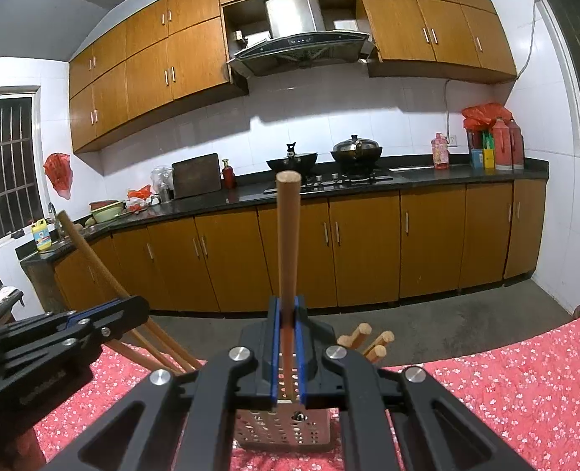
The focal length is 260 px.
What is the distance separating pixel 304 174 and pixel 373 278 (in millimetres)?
730

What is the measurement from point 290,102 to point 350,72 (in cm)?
49.8

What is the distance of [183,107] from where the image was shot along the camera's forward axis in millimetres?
1597

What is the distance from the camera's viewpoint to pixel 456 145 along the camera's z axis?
1574 millimetres

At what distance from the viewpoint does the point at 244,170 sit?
1860mm

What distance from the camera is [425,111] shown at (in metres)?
1.539

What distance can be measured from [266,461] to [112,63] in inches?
94.67

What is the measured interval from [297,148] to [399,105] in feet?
2.701

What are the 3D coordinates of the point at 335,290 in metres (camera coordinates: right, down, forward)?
(0.264, 0.322, 1.461)

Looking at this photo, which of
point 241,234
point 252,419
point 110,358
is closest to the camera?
point 252,419

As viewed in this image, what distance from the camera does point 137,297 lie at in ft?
0.448

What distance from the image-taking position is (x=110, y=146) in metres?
1.935

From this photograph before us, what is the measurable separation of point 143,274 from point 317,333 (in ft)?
6.052

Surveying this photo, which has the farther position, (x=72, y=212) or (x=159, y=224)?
(x=72, y=212)

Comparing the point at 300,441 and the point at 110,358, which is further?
the point at 110,358

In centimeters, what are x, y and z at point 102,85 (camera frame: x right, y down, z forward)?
(-149.9, -121.7, 138.1)

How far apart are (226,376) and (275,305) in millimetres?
47

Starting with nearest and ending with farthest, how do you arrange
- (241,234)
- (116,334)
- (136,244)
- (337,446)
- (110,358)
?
(116,334) → (337,446) → (110,358) → (241,234) → (136,244)

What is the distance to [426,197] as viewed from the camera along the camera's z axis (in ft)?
3.966

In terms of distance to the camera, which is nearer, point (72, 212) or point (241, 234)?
point (241, 234)

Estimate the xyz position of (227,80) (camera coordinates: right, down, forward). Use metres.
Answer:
(-0.374, -0.942, 1.324)

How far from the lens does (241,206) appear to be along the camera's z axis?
135.4 cm

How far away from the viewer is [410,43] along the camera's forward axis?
1102 mm
